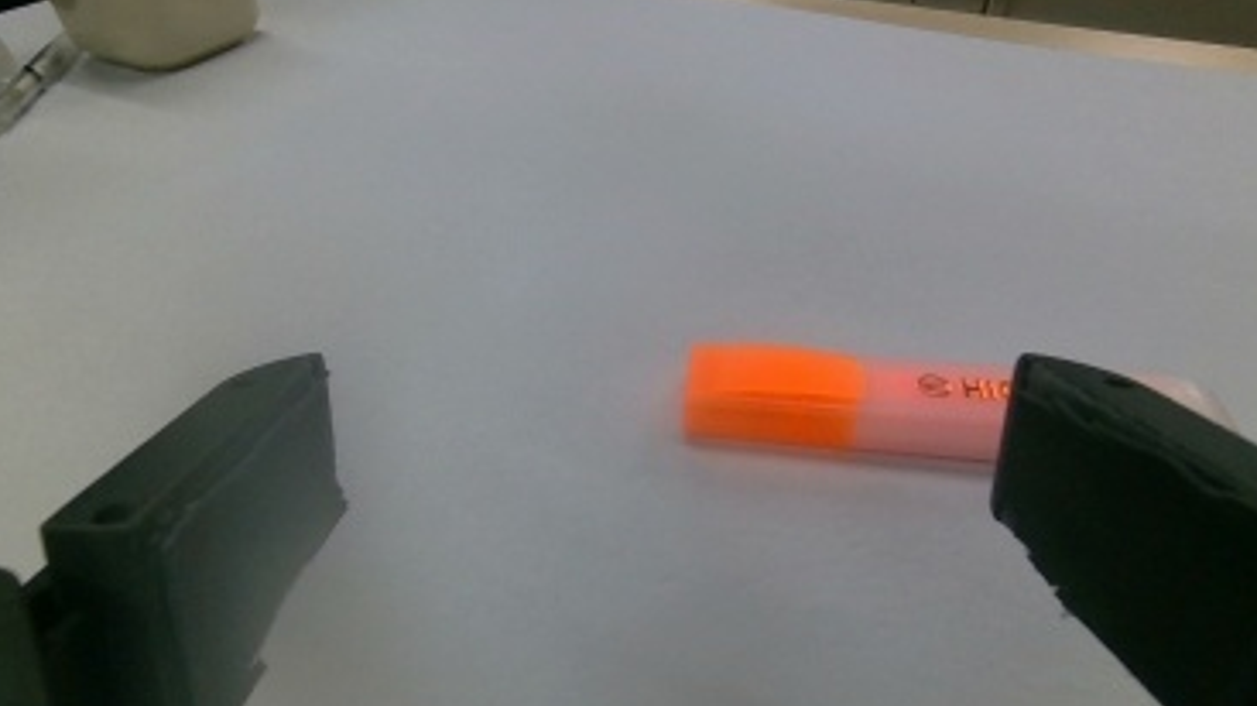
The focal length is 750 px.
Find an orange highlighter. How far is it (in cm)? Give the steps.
Pixel: (775, 395)
Opposite edges: (842, 449), (850, 356)
Apparent size = √((850 − 842)² + (449 − 356)²) = 93 px
Real size ≈ 2.2 cm
Distance = focal length × real size / apparent size = 750 × 2.2 / 93 = 17.7 cm
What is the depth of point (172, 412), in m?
0.197
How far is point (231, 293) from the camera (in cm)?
23.6
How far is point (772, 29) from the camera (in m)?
0.388
